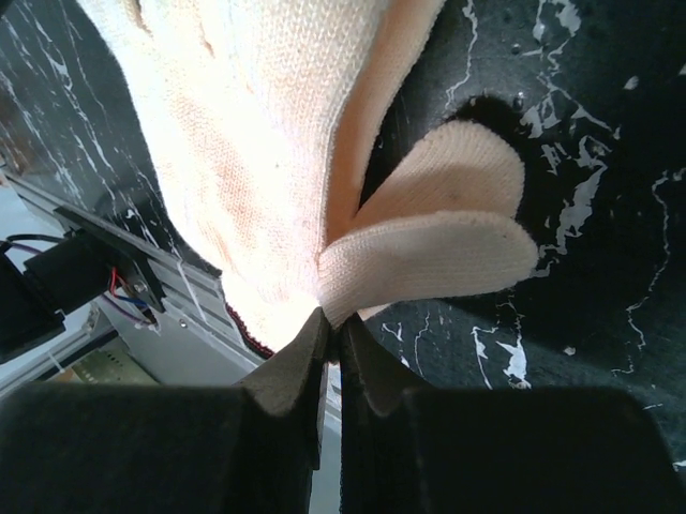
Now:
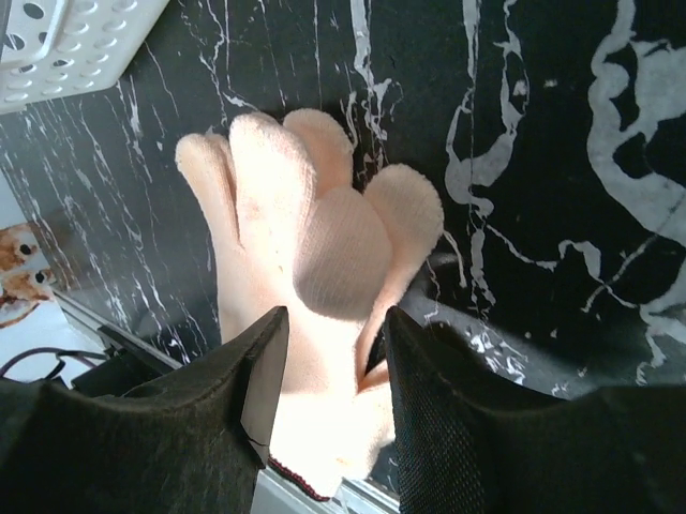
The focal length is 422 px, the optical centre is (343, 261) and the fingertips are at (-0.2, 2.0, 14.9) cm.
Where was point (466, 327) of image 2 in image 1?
[516, 95]
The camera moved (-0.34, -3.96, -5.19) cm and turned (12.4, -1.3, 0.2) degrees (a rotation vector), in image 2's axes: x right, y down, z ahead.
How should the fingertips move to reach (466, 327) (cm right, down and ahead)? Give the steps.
In image 1: (516, 95)
Lens distortion: small
With the camera's turn undone = (516, 95) rotated by (-12.4, 1.3, -0.2) degrees = (516, 192)
Disparity in y = 192 − 327 = -135 px
Pixels from centre = 192 − 261 = -69 px
Depth = (focal length × move down − pixels from centre × move ahead) / disparity = (422 × (-3.96) − (-69) × (-5.19)) / (-135) = (-1671.12 − 358.11) / (-135) = -2029.23 / (-135) = 15.0 cm
Right of the camera = (x − centre x) × depth / focal length = (466 − 343) × 15.0 / 422 = 4.4 cm
Down from the camera = (y − centre y) × depth / focal length = (327 − 261) × 15.0 / 422 = 2.3 cm
Offset = (right, down, depth) − fingertips = (4.4, 2.3, 15.0) − (-0.2, 2.0, 14.9) = (4.6, 0.3, 0.1) cm
Between the fingers? maybe
